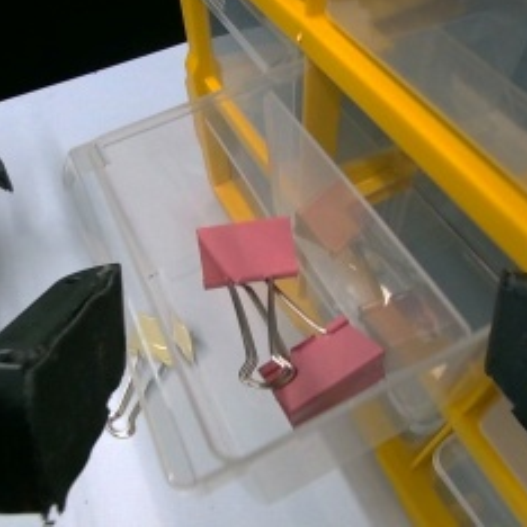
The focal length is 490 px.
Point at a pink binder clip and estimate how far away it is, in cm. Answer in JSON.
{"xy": [336, 359], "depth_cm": 18.4}
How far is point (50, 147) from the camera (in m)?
0.466
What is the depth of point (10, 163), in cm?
45.5
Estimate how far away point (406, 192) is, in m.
0.258
